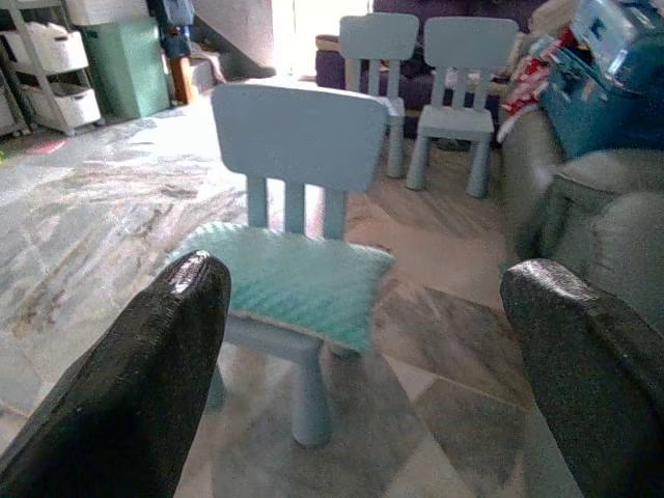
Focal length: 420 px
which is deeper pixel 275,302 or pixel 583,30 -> pixel 583,30
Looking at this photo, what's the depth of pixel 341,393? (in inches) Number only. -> 40.0
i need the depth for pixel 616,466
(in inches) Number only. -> 2.6
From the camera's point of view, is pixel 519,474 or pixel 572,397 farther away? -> pixel 519,474
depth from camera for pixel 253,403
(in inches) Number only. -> 39.2
